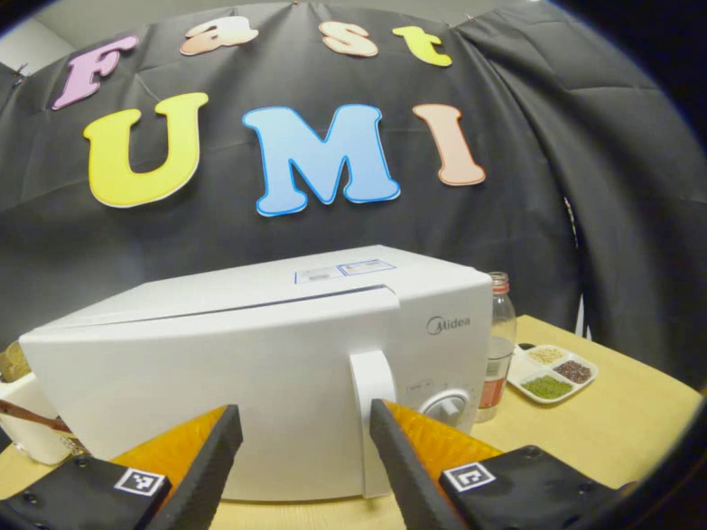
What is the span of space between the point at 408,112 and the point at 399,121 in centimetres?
6.0

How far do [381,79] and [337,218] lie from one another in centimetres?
56.4

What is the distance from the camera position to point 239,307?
0.584 feet

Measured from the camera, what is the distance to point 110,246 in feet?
1.577

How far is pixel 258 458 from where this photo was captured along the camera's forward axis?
6.76 inches

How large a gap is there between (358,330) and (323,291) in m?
0.046

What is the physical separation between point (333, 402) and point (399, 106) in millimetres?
870

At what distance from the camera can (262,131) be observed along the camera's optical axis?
0.621 metres

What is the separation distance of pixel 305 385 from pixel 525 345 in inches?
21.22

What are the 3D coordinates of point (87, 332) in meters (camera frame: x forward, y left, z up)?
(0.138, 0.191, -0.055)

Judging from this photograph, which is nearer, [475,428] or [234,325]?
[234,325]

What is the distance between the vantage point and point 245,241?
60.9 cm

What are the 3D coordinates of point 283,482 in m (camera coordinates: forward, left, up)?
(0.182, 0.050, -0.219)

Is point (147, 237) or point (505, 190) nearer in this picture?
point (147, 237)

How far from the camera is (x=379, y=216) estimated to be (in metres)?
0.710

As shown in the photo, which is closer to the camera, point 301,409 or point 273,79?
point 301,409

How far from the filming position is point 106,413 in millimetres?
139

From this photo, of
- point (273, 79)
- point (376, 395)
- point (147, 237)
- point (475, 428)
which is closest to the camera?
point (376, 395)

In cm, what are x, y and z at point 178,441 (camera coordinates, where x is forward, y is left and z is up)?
(8.1, 6.9, -8.4)

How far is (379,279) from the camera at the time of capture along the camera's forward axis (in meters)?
0.222

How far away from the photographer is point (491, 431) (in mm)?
317

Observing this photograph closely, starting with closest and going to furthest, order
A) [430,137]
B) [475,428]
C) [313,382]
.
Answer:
[313,382]
[475,428]
[430,137]

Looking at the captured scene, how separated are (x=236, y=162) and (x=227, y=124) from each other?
0.136 metres
